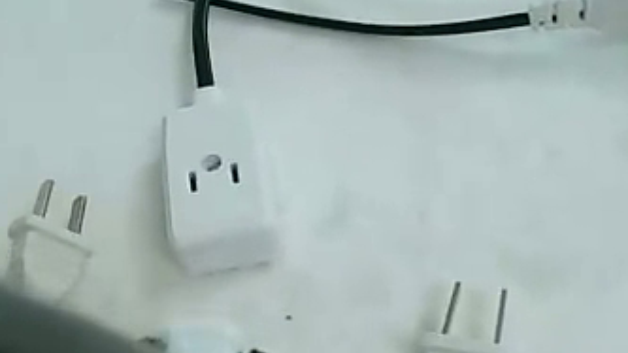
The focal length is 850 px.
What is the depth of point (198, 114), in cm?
24.6
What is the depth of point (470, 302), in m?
0.224
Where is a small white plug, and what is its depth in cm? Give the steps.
Pixel: (49, 253)
Edges: (11, 222), (87, 260)
Apparent size = sqrt((87 - 11)^2 + (260 - 222)^2) = 85 px
Actual size ≈ 2.4 cm
Depth = focal length * actual size / apparent size = 850 * 2.4 / 85 = 24.0 cm
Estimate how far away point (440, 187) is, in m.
0.243
